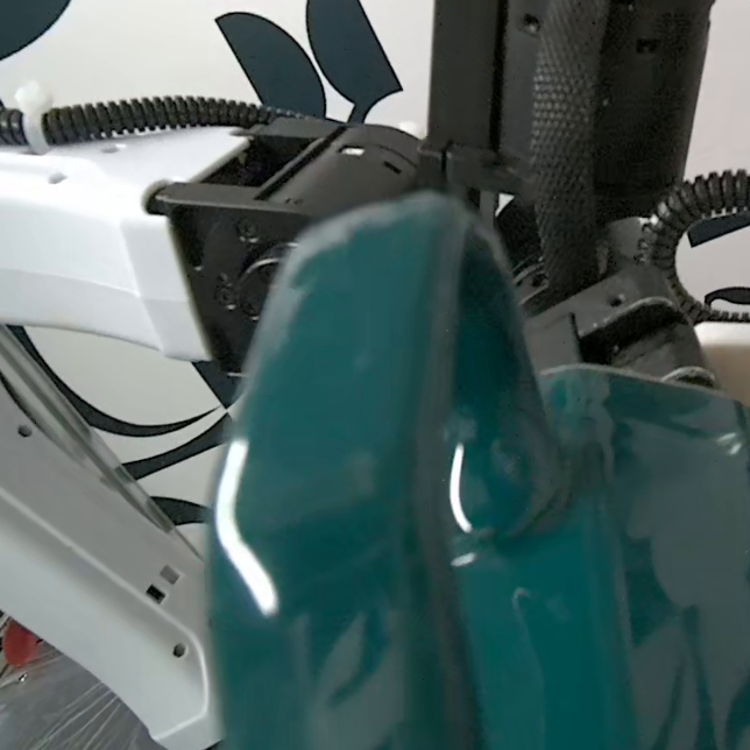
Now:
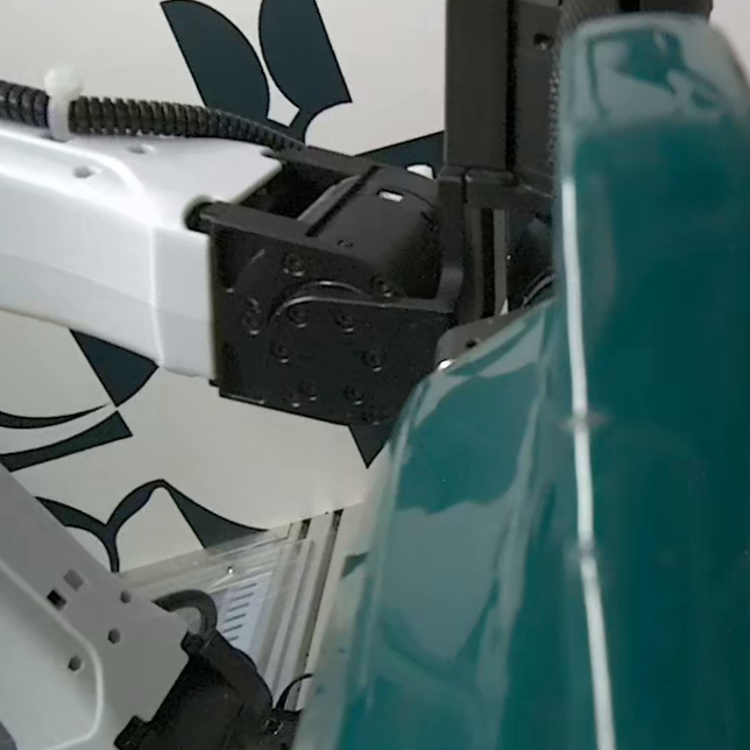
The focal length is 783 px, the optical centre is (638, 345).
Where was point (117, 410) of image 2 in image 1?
[226, 411]
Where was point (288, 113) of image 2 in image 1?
[343, 109]
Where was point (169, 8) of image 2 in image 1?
[223, 23]
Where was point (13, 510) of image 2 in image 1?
[108, 517]
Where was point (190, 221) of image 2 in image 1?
moved
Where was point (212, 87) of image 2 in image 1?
[272, 95]
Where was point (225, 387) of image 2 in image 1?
moved
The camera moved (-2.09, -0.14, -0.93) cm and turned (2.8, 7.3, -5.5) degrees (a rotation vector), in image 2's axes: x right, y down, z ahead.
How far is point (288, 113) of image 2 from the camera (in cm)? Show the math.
In image 1: (343, 109)
Lens distortion: small, but non-square pixels can throw off triangulation
Estimated depth: about 56.6 cm
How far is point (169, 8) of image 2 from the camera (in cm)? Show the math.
In image 1: (223, 23)
Lens distortion: small, but non-square pixels can throw off triangulation
Estimated depth: about 52.5 cm
